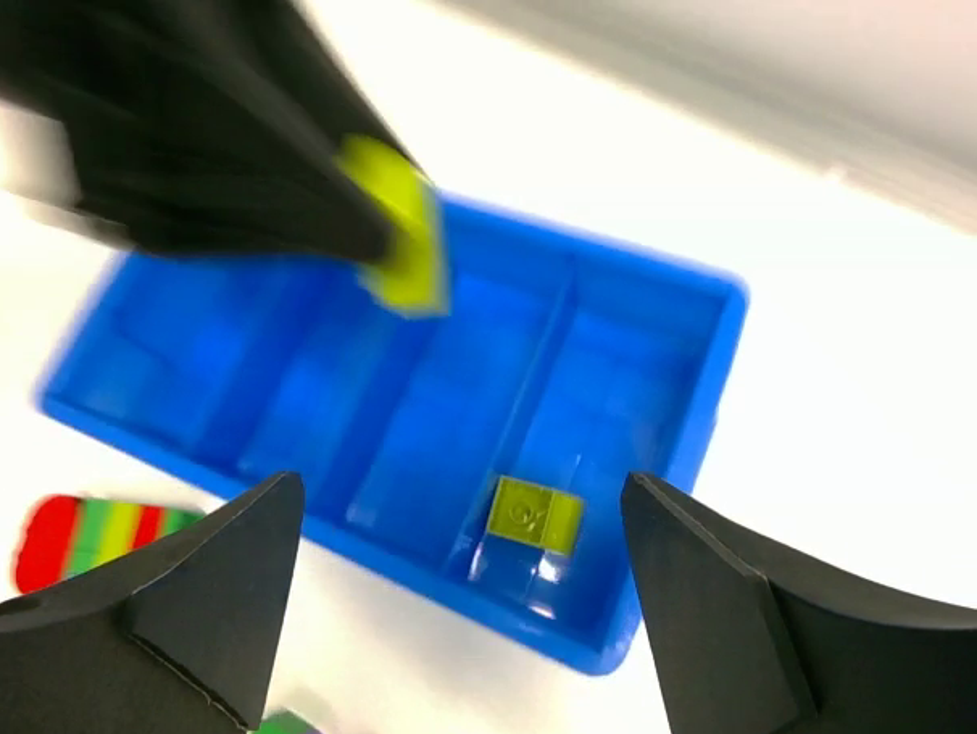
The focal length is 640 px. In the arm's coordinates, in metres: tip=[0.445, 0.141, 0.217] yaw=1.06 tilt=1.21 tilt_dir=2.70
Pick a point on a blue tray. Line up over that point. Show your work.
Blue tray: at (574, 370)
Spot straight below the gripper: (534, 569)
Error right in the image ≈ 0.030 m
Error up in the image ≈ 0.118 m
Image right, in the arm's axes = (cos(yaw), sin(yaw)) = (cos(1.06), sin(1.06)) = (0.489, 0.872)
Image up, in the arm's axes = (-sin(yaw), cos(yaw)) = (-0.872, 0.489)
Move = error right * image right + error up * image up = 0.030 * (0.489, 0.872) + 0.118 * (-0.872, 0.489) = (-0.088, 0.084) m
Target = tip + move = (0.445, 0.141) + (-0.088, 0.084) = (0.357, 0.225) m
Length of the move = sqrt((-0.088)^2 + 0.084^2) = 0.122 m
Lined up before the move (within 0.02 m)? 0.122 >= 0.02, so no
